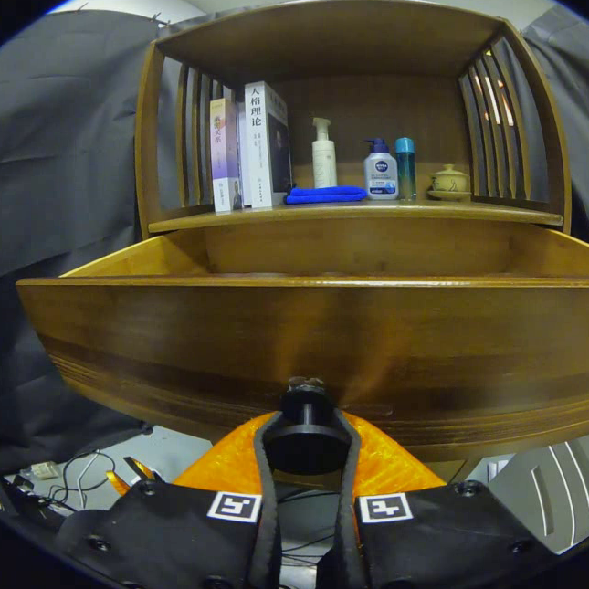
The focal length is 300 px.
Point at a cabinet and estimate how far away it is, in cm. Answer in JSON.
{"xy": [354, 112], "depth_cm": 53.9}
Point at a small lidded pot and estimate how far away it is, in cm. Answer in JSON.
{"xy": [448, 182], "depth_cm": 48.8}
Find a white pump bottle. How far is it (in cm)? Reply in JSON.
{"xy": [322, 153], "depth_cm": 49.4}
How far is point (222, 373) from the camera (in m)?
0.15
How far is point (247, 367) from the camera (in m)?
0.14
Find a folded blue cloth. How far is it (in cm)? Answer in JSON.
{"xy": [325, 195], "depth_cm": 47.1}
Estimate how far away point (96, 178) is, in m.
0.67
